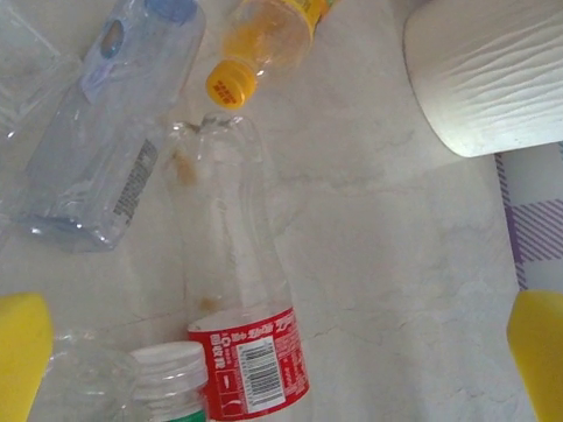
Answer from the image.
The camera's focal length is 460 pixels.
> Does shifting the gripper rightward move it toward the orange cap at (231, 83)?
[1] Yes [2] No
[2] No
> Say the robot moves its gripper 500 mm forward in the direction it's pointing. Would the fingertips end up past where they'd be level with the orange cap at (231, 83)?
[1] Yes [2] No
[1] Yes
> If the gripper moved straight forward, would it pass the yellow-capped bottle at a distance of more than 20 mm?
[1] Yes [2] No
[2] No
